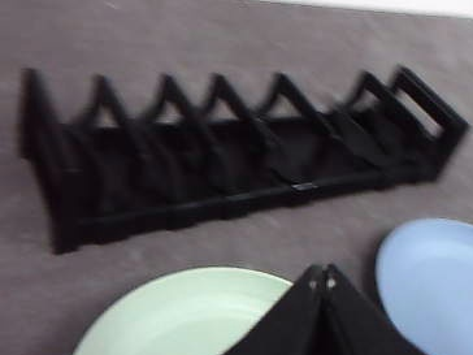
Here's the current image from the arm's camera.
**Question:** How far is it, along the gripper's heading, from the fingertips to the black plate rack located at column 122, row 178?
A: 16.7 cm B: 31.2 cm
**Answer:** B

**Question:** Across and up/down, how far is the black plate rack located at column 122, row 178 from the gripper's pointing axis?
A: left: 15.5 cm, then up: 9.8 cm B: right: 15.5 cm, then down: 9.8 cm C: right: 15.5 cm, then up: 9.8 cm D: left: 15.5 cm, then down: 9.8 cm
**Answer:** D

